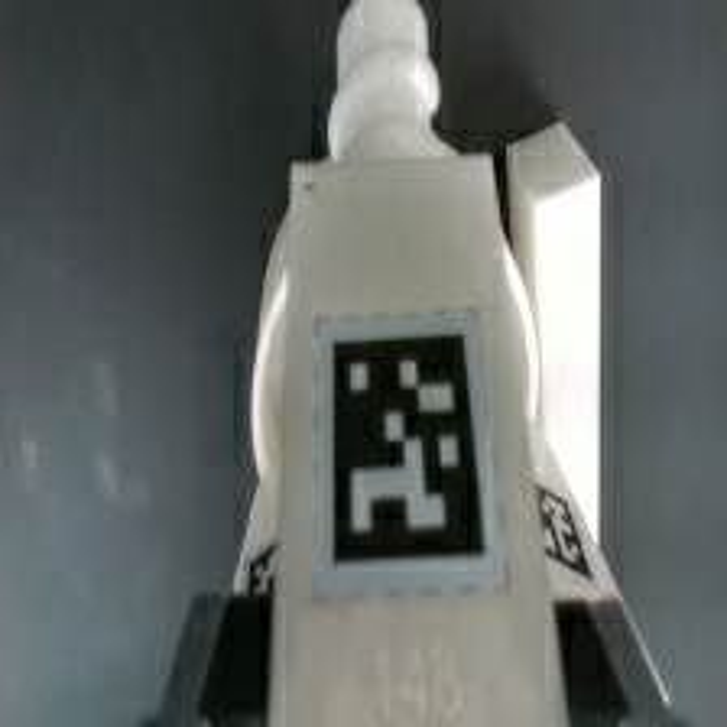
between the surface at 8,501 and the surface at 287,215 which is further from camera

The surface at 8,501 is more distant.

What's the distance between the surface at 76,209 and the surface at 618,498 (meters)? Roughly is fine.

Around 0.24 meters, point to point.

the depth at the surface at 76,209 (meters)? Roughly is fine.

Close to 0.18 meters.

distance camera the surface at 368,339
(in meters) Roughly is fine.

Approximately 0.08 meters.

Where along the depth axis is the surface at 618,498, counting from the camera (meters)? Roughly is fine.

Roughly 0.25 meters.

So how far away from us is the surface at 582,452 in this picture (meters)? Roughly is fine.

Around 0.19 meters.

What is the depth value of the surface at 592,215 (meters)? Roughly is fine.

It's roughly 0.16 meters from the lens.

